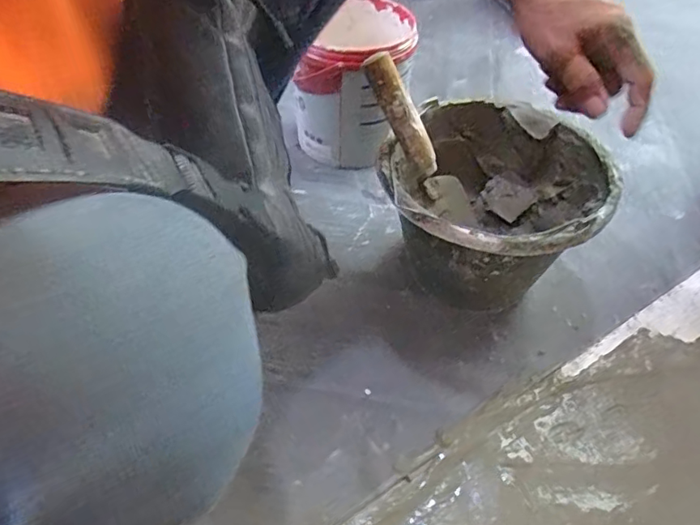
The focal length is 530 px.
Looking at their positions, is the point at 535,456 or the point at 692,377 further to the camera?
the point at 692,377

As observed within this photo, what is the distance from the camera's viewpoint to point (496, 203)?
67.8 cm

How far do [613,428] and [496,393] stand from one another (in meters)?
0.123

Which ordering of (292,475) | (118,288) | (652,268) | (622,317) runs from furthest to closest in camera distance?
(652,268) > (622,317) > (292,475) > (118,288)

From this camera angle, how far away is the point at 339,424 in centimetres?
54.1

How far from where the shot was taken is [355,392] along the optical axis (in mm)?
565

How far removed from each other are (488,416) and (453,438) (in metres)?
0.048

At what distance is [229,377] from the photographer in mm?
189

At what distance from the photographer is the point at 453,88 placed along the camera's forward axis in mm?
1063

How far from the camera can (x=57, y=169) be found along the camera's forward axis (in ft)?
0.510

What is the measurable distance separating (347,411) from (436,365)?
0.392 ft

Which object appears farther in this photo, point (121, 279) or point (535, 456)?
point (535, 456)

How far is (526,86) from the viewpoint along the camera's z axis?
101.8cm

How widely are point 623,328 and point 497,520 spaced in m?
0.301

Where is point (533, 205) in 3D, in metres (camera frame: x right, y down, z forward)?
(0.224, -0.070, 0.644)

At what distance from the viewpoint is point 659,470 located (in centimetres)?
52.4

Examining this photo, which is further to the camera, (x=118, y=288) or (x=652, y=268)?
(x=652, y=268)

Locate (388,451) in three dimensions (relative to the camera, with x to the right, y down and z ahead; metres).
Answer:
(0.038, 0.188, 0.526)

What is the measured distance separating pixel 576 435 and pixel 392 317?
23.0 cm

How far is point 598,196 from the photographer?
0.560 meters

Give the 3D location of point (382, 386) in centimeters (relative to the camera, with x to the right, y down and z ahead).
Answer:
(3.6, 13.5, 57.5)

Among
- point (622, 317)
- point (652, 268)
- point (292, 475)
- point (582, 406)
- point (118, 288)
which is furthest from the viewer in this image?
point (652, 268)

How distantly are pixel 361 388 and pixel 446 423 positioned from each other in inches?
3.74
